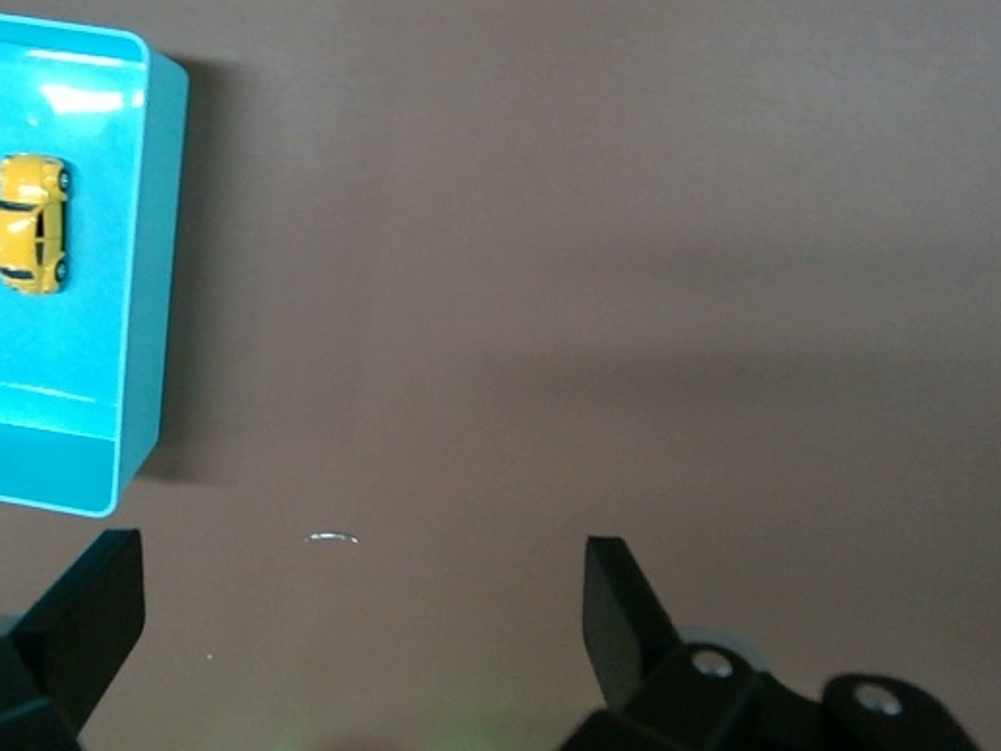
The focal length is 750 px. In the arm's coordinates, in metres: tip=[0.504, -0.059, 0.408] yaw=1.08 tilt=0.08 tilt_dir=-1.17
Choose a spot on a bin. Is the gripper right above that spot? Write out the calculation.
Bin: pixel (146, 289)
Where the gripper would land: (426, 295)
Error right in the image ~ -0.188 m
Error up in the image ~ 0.017 m
Image right, in the arm's axes = (cos(yaw), sin(yaw)) = (cos(1.08), sin(1.08)) = (0.471, 0.882)
Image up, in the arm's axes = (-sin(yaw), cos(yaw)) = (-0.882, 0.471)
Move = error right * image right + error up * image up = -0.188 * (0.471, 0.882) + 0.017 * (-0.882, 0.471) = (-0.104, -0.158) m
Goal = tip + move = (0.504, -0.059) + (-0.104, -0.158) = (0.400, -0.217) m
Length of the move = sqrt((-0.104)**2 + (-0.158)**2) = 0.189 m
Lined up (within 0.02 m)? 0.189 >= 0.02, so no
